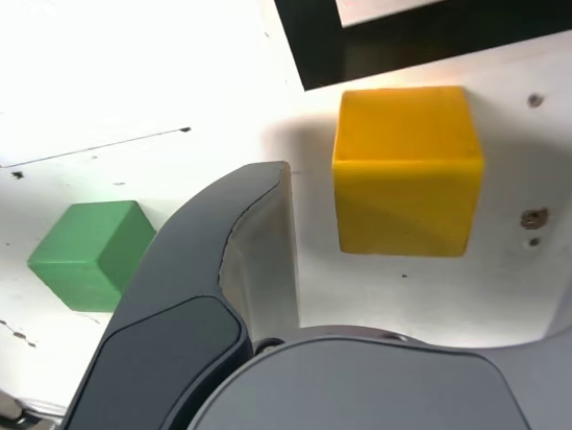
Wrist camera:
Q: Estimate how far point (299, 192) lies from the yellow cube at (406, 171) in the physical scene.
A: The estimated distance from point (299, 192) to the yellow cube at (406, 171) is 7.4 cm.
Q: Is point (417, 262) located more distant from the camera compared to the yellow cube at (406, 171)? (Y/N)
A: Y.
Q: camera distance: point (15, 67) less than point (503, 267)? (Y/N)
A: Y.
